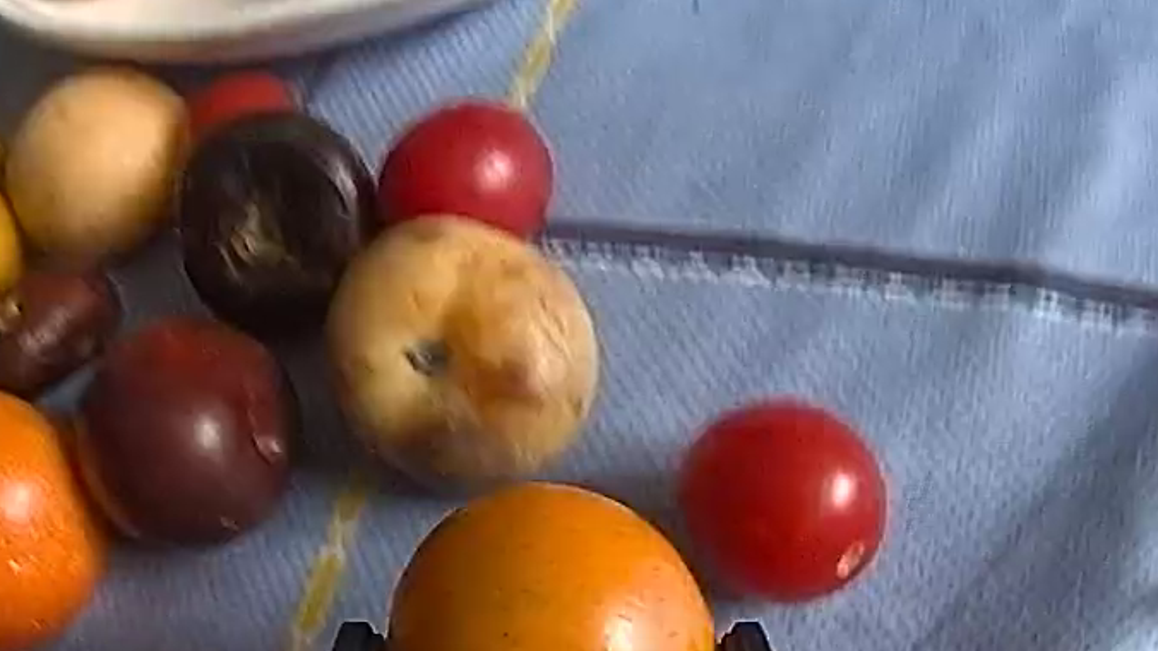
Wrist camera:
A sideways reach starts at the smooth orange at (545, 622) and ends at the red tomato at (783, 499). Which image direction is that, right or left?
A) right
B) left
A)
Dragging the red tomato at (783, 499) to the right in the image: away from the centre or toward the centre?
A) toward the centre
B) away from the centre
B)
